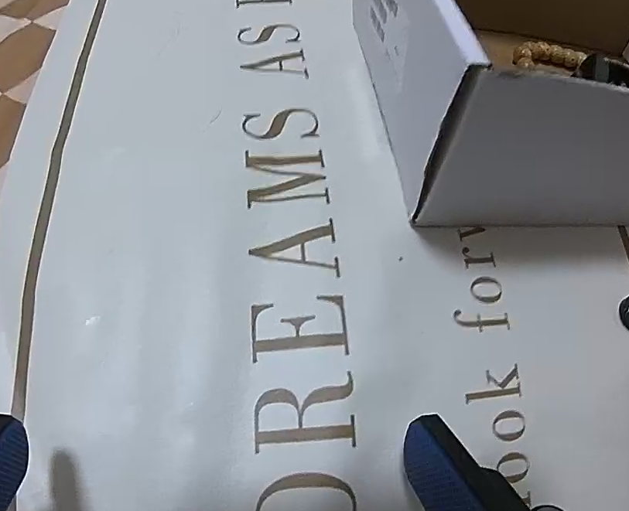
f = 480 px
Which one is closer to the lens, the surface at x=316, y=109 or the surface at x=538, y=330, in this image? surface at x=538, y=330
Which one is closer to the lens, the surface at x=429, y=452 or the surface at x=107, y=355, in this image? surface at x=429, y=452
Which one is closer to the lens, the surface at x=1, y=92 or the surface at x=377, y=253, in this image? surface at x=377, y=253
